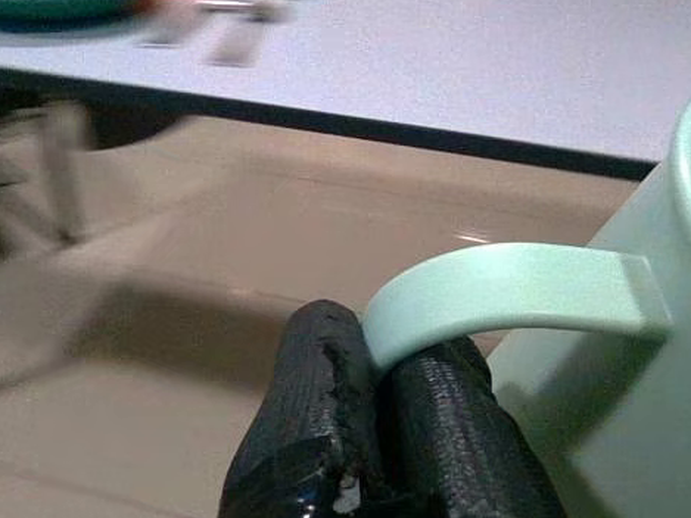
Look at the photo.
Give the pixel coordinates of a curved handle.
(511, 300)
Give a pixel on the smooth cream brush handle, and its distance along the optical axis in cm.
This image doesn't seem to have a smooth cream brush handle in it.
